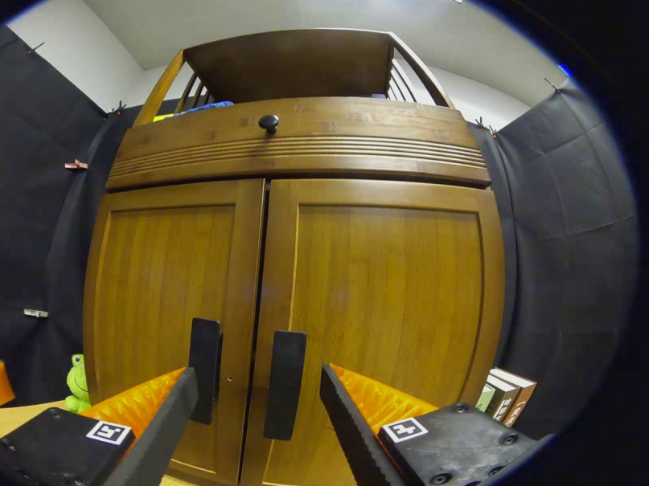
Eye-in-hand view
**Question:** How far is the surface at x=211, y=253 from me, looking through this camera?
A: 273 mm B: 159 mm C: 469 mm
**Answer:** A

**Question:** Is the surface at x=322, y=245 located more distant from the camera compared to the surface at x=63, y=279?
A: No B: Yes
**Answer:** A

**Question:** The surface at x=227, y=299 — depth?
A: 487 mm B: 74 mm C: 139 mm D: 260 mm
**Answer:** D

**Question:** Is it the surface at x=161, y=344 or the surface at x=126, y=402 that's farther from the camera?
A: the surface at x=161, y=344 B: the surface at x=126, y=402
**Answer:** A

